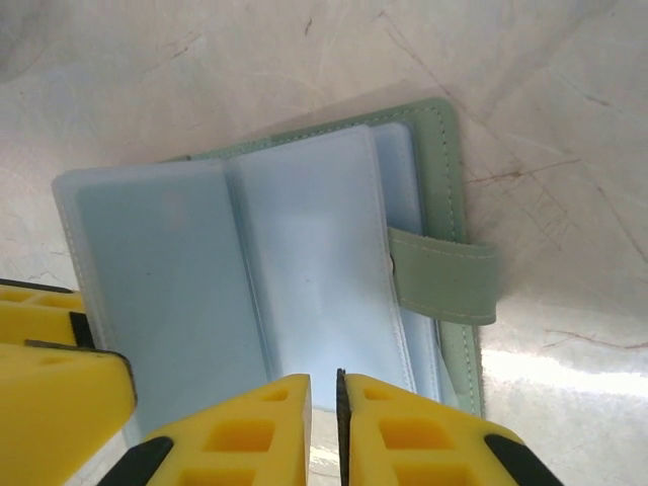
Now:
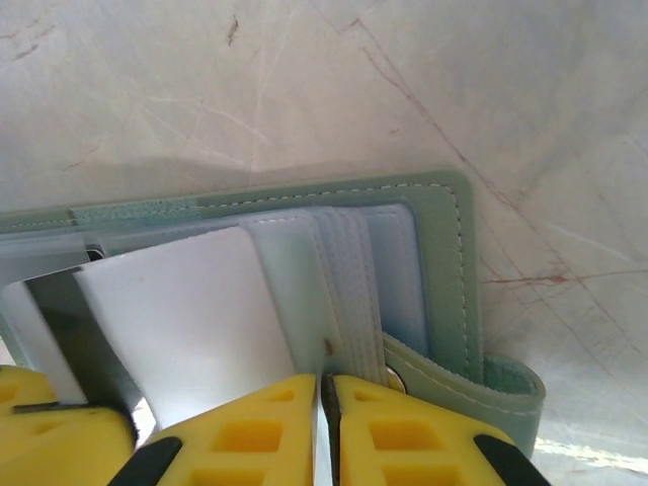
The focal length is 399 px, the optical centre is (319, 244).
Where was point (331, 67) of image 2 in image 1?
[366, 42]
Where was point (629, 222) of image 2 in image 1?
[557, 126]
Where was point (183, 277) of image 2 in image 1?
[262, 183]
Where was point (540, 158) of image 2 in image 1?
[496, 87]
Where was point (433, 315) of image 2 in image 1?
[430, 205]
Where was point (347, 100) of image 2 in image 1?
[375, 62]
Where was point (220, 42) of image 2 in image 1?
[300, 33]
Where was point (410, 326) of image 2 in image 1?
[413, 213]
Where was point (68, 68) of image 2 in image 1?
[204, 59]
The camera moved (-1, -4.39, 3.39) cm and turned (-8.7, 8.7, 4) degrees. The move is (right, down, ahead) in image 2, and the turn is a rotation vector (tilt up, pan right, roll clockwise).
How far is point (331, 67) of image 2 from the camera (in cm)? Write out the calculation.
Same point in image 1: (366, 42)
Lens distortion: small
With the camera's turn undone = (366, 42) rotated by (8.7, -8.7, -4) degrees = (289, -41)
Parallax in y = -41 - 67 = -108 px
Pixels from centre = -41 - 244 = -285 px
Depth = (focal length * move down - pixels from centre * move ahead) / parallax = (399 * (-4.39) - (-285) * 3.39) / (-108) = (-1751.61 - (-966.15)) / (-108) = -785.46 / (-108) = 7.3 cm
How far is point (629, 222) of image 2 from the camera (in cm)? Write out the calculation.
Same point in image 1: (557, 126)
Lens distortion: small
With the camera's turn undone = (557, 126) rotated by (8.7, -8.7, -4) degrees = (482, 54)
Parallax in y = 54 - 222 = -168 px
Pixels from centre = 54 - 244 = -190 px
Depth = (focal length * move down - pixels from centre * move ahead) / parallax = (399 * (-4.39) - (-190) * 3.39) / (-168) = (-1751.61 - (-644.1)) / (-168) = -1107.51 / (-168) = 6.6 cm
